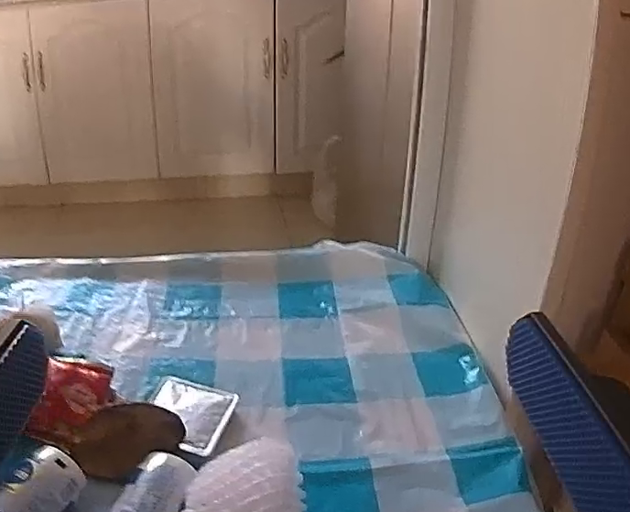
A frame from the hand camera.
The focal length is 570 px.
Q1. What's the z-distance of the spot at (18, 76) from the camera?
A1. 1.61 m

Q2. Am I right that the spot at (207, 349) is closer to the camera than the spot at (320, 214), or not?
A2. yes

Q3. Report the depth value at the spot at (466, 145).
A3. 0.49 m

Q4. What's the depth of the spot at (308, 242) in this frame?
A4. 1.72 m

Q5. Camera distance of the spot at (132, 223)?
A5. 1.80 m

Q6. How far off is the spot at (466, 145) from the spot at (286, 175)?
A6. 1.52 m

